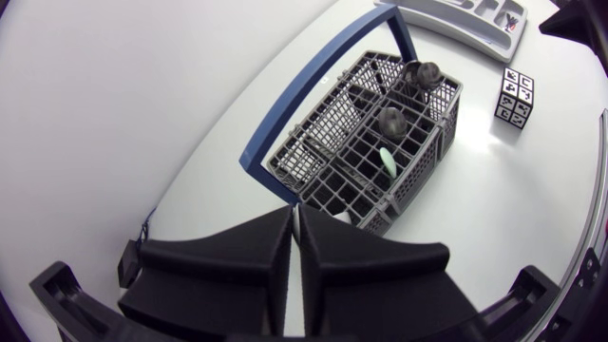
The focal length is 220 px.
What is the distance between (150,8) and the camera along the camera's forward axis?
36.4 centimetres

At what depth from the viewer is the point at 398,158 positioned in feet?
0.624

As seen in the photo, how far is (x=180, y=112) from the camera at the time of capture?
1.909 feet

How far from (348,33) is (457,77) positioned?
289 mm

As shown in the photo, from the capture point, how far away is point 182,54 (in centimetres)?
49.4

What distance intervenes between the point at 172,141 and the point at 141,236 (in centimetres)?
42.3

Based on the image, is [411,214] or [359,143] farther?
[411,214]

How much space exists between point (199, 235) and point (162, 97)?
0.397 metres

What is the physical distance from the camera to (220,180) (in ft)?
1.685

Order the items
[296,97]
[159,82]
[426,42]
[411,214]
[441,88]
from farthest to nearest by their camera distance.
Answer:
[159,82] → [426,42] → [411,214] → [441,88] → [296,97]

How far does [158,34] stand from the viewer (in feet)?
1.379

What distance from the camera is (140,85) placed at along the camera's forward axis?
18.27 inches

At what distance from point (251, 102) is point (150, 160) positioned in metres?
0.388

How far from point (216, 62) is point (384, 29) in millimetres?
473

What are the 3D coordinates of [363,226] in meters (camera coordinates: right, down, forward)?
(0.060, 0.062, 0.174)

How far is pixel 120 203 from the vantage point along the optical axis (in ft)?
1.922

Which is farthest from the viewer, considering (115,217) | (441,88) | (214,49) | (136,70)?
(115,217)

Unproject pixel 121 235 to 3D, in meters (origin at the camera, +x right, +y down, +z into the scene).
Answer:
(-0.731, 0.337, 0.639)

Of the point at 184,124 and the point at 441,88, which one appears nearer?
the point at 441,88

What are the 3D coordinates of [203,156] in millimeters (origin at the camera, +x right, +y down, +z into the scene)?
(-278, 4, 616)

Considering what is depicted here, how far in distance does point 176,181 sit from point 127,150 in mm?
204

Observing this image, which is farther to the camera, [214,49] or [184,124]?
[184,124]

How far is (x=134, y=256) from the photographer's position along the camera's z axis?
1.911 ft
